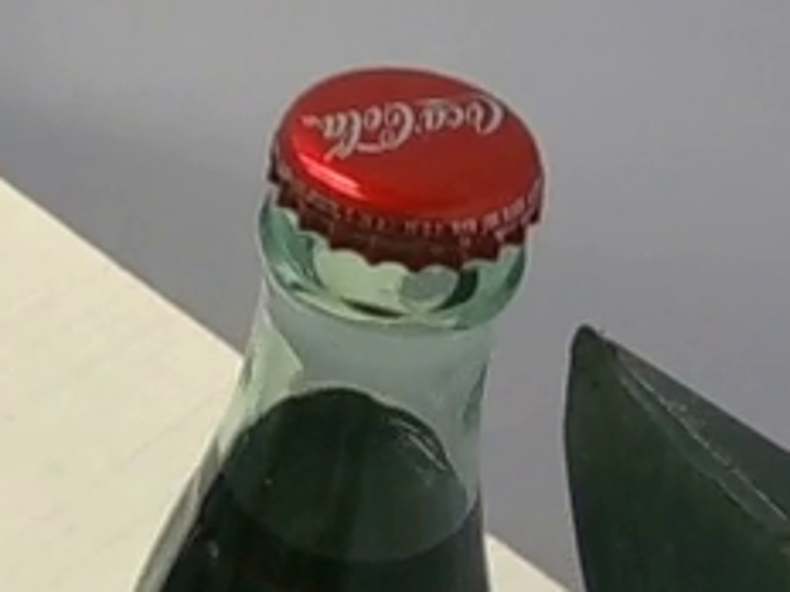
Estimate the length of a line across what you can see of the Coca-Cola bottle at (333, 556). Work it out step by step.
True size ≈ 4.1 cm
Endpoints: (169, 527), (487, 584)
Size in the image = √((487 - 169)² + (584 - 527)²) = 323 px
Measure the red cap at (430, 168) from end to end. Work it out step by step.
True size ≈ 2.7 cm
Endpoints: (270, 168), (539, 168)
Size in the image = 539 - 270 = 269 px
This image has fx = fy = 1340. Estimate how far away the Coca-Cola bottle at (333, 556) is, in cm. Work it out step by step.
Depth = focal length · true size / size in the image = 1340 · 4.1 / 323 = 17.0 cm
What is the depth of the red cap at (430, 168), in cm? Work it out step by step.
Depth = focal length · true size / size in the image = 1340 · 2.7 / 269 = 13.4 cm
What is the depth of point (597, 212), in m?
0.45
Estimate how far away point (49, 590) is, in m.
0.38
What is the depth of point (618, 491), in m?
0.12
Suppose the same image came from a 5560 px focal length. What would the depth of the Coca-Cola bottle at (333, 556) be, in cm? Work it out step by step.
Depth = focal length · true size / size in the image = 5560 · 4.1 / 323 = 70.6 cm
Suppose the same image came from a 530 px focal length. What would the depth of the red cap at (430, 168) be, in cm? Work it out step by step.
Depth = focal length · true size / size in the image = 530 · 2.7 / 269 = 5.3 cm
